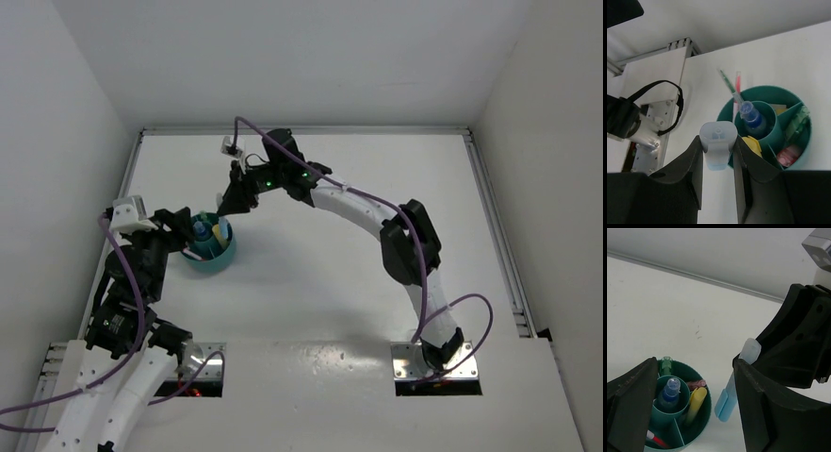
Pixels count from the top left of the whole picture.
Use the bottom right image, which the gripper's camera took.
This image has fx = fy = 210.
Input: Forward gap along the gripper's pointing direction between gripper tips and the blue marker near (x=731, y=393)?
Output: 29 mm
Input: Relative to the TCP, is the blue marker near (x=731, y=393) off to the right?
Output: yes
